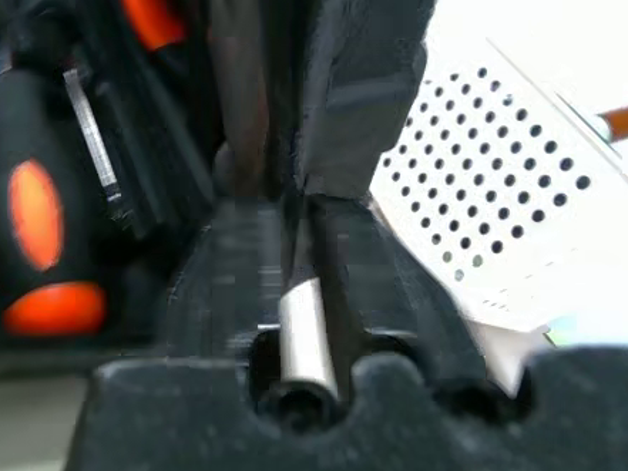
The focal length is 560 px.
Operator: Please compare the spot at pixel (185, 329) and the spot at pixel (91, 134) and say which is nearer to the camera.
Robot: spot at pixel (185, 329)
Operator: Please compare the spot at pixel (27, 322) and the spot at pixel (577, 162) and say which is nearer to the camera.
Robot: spot at pixel (27, 322)
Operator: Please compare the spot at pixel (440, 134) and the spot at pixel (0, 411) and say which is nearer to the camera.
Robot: spot at pixel (0, 411)
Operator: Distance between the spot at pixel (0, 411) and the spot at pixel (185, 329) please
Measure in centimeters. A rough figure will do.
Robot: 8
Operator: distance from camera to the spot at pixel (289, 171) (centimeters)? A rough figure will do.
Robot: 9
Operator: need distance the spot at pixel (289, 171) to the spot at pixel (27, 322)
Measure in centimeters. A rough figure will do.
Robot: 7
